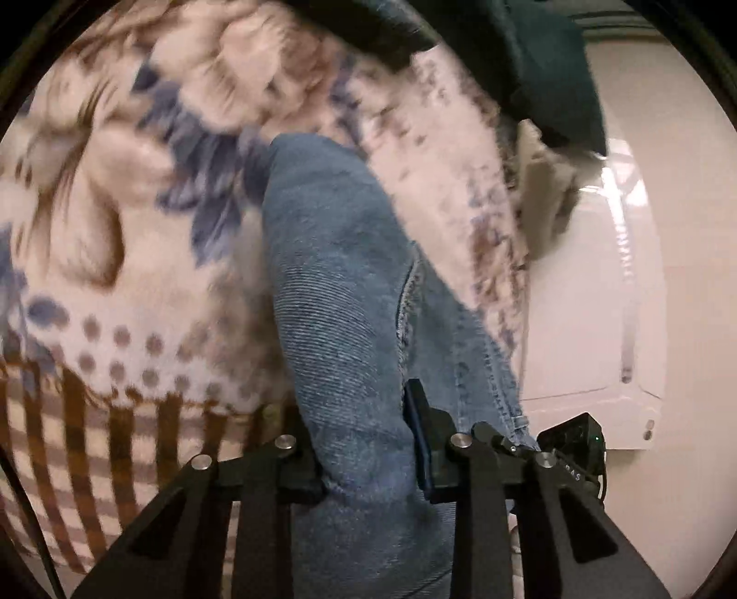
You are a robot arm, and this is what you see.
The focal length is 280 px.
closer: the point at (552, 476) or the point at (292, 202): point at (552, 476)
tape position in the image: Not in the image
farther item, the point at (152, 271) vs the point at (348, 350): point at (152, 271)
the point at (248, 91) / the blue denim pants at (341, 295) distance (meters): 0.176
